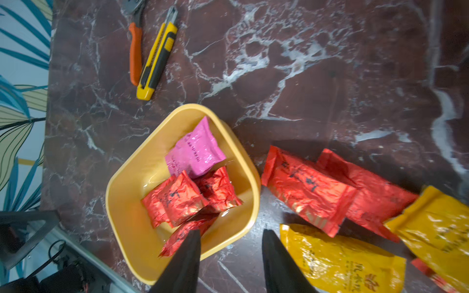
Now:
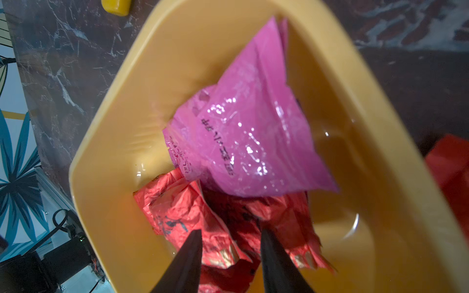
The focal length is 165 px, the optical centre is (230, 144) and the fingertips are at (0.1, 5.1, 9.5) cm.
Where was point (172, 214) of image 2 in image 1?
[173, 188]
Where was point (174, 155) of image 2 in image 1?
[172, 167]
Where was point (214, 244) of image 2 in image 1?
[192, 201]
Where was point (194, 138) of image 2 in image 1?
[184, 151]
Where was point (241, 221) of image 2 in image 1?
[205, 190]
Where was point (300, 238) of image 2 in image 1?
[229, 192]
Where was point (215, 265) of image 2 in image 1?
[192, 212]
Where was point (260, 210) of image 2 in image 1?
[212, 181]
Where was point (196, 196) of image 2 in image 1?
[184, 177]
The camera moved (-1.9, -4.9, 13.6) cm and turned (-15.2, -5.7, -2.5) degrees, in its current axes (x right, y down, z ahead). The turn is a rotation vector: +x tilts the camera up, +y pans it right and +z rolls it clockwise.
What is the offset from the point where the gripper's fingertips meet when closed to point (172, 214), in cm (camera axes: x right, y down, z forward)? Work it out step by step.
Same point in image 1: (173, 188)
Lens distortion: small
Corrected for the turn = (173, 188) rotated by (15.2, 5.7, 2.5) degrees = (192, 141)
Disparity in y = 141 − 214 = -73 px
Pixels from centre = 141 − 144 = -3 px
Depth = (focal length × move down − pixels from centre × move ahead) ÷ disparity = (165 × (-4.9) − (-3) × 13.6) ÷ (-73) = (-808.5 − (-40.8)) ÷ (-73) = -767.7 ÷ (-73) = 10.5 cm
Right of the camera ≈ -3.7 cm
Down from the camera ≈ 4.2 cm
Offset = (right, down, depth) − fingertips = (-3.7, 4.2, 10.5) − (0.1, 5.1, 9.5) = (-3.8, -0.9, 1.0) cm
Between the fingers? maybe
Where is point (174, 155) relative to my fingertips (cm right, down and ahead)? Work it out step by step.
Same point in image 1: (172, 167)
Lens distortion: small
Corrected for the turn = (172, 167) rotated by (15.2, 5.7, 2.5) degrees = (190, 121)
Disparity in y = 121 − 155 = -34 px
Pixels from centre = 121 − 144 = -23 px
Depth = (focal length × move down − pixels from centre × move ahead) ÷ disparity = (165 × (-4.9) − (-23) × 13.6) ÷ (-34) = (-808.5 − (-312.8)) ÷ (-34) = -495.7 ÷ (-34) = 14.6 cm
Right of the camera = (x − centre x) × depth ÷ focal length = (174 − 230) × 14.6 ÷ 165 = -5.0 cm
Down from the camera = (y − centre y) × depth ÷ focal length = (155 − 144) × 14.6 ÷ 165 = 1.0 cm
Offset = (right, down, depth) − fingertips = (-5.0, 1.0, 14.6) − (0.1, 5.1, 9.5) = (-5.1, -4.1, 5.1) cm
Between the fingers? no
